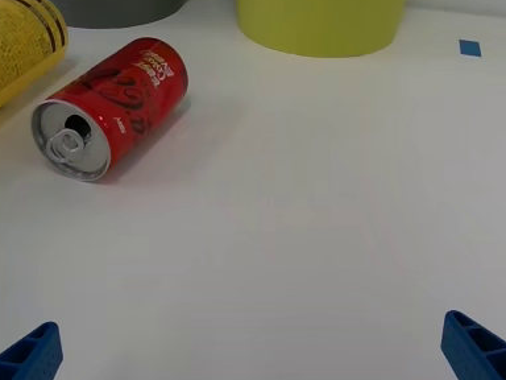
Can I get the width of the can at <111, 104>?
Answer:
Roughly 51mm
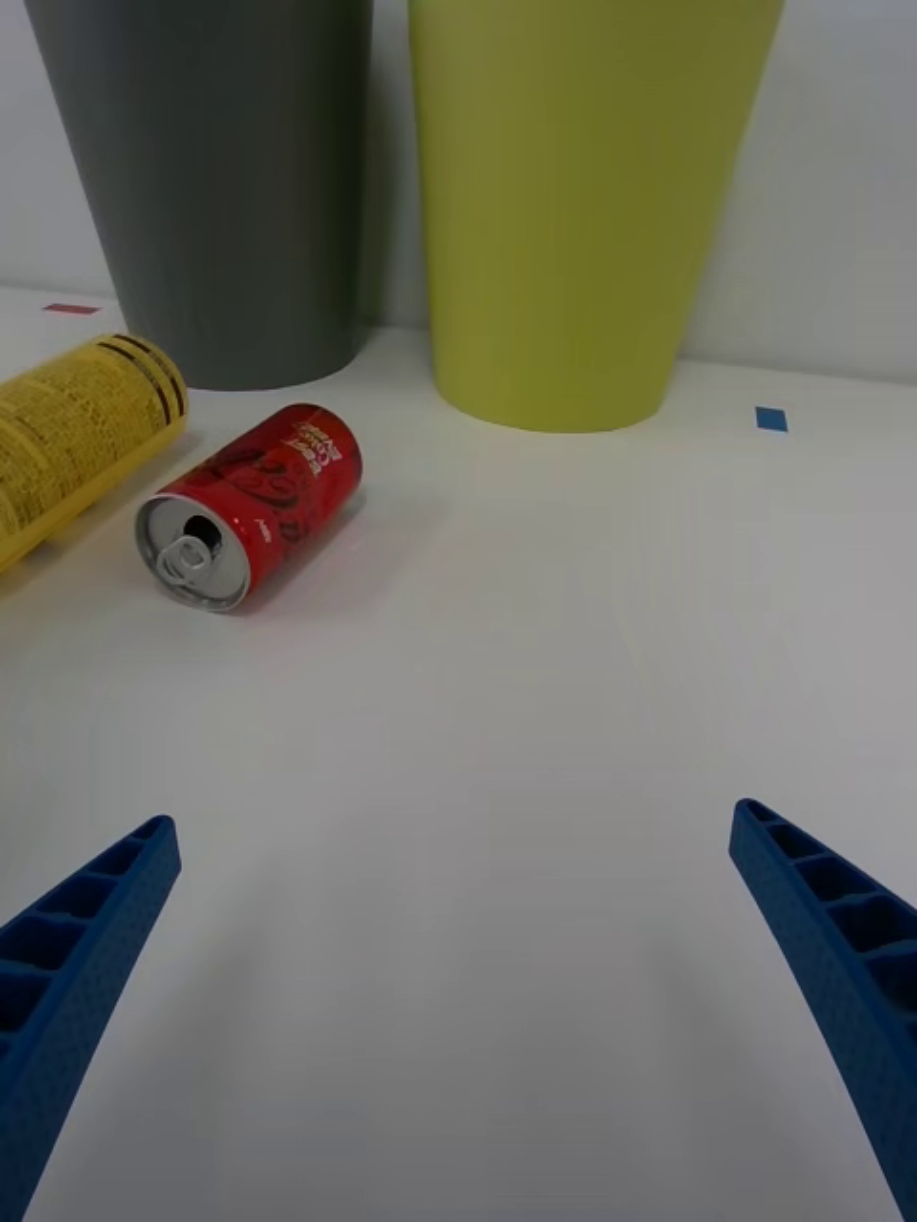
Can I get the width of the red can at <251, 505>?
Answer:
Roughly 52mm
